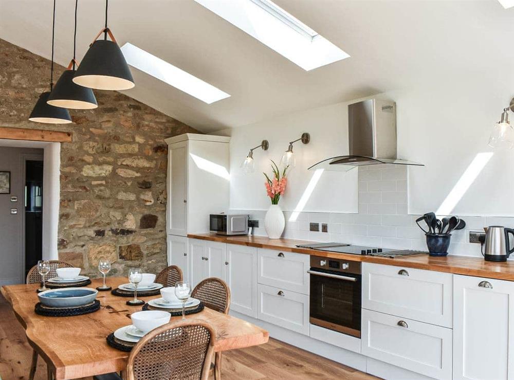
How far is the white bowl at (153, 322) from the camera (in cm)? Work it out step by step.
Endpoints: (132, 324), (170, 315)
Actual span ≈ 15.6 cm
Apparent span = sqrt((170 - 132)^2 + (324 - 315)^2) = 39 px
Focal length ≈ 470 px
Distance = focal length * actual span / apparent span = 470 * 15.6 / 39 = 188.0 cm
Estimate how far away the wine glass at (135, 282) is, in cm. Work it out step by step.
Endpoints: (135, 268), (135, 305)
Actual span ≈ 20.1 cm
Apparent span = 305 - 268 = 37 px
Distance = focal length * actual span / apparent span = 470 * 20.1 / 37 = 255.3 cm
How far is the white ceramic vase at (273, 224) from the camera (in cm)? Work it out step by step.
Endpoints: (274, 204), (274, 239)
Actual span ≈ 35.8 cm
Apparent span = 239 - 204 = 35 px
Distance = focal length * actual span / apparent span = 470 * 35.8 / 35 = 480.7 cm
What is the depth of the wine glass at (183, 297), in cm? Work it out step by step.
Endpoints: (182, 281), (182, 318)
Actual span ≈ 17.0 cm
Apparent span = 318 - 281 = 37 px
Distance = focal length * actual span / apparent span = 470 * 17.0 / 37 = 215.9 cm
